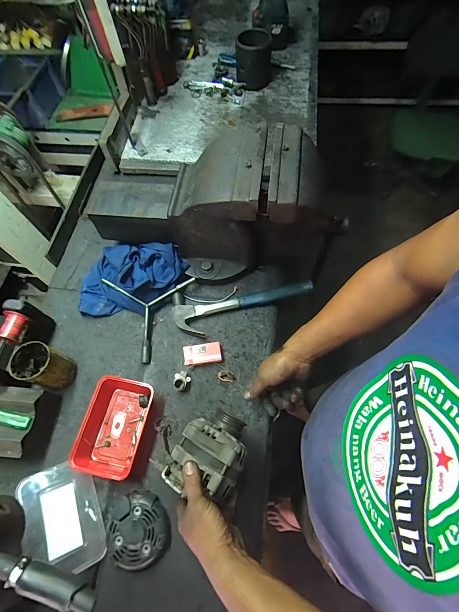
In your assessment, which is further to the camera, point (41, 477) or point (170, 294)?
point (170, 294)

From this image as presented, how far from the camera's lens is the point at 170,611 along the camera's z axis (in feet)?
1.70

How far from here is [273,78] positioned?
1059 mm

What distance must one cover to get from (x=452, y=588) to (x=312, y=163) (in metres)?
0.60

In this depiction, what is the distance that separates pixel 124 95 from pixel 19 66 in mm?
602

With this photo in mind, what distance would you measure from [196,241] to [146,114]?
584mm

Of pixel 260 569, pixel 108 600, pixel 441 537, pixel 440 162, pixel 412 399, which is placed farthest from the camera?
pixel 440 162

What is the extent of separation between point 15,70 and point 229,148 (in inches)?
46.20

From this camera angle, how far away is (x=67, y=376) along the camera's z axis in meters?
0.66

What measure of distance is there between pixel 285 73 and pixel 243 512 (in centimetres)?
132.7

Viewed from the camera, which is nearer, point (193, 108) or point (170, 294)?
point (170, 294)

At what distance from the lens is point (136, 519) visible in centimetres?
54.0

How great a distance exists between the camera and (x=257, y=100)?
1.03m

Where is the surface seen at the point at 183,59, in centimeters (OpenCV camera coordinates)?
(-16.6, -89.8, 111.1)

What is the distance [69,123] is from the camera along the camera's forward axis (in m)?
1.14

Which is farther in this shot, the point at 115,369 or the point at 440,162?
the point at 440,162

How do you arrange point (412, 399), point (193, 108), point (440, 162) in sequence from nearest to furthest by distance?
point (412, 399) < point (193, 108) < point (440, 162)

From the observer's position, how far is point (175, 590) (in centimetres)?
52.7

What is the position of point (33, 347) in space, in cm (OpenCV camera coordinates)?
(-40.3, 8.4, 62.6)

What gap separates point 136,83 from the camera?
3.057 feet

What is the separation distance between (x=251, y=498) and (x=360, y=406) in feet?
1.18

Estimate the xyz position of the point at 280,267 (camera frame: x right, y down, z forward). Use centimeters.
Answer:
(12.7, -9.7, 75.8)

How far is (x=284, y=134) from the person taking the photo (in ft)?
1.88
